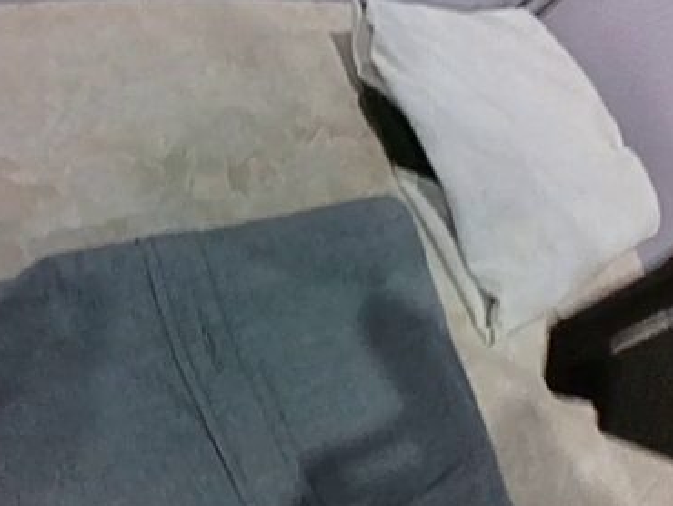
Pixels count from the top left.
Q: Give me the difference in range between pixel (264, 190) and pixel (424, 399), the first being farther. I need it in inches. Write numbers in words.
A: two inches
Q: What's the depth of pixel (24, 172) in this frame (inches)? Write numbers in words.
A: eleven inches
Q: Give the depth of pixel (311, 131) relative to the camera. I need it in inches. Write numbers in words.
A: fifteen inches
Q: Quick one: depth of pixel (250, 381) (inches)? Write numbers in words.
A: ten inches
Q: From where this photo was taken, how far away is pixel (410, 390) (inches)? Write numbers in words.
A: twelve inches
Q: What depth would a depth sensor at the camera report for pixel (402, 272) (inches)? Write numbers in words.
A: thirteen inches
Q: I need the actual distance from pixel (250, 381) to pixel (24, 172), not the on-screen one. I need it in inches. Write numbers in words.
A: six inches
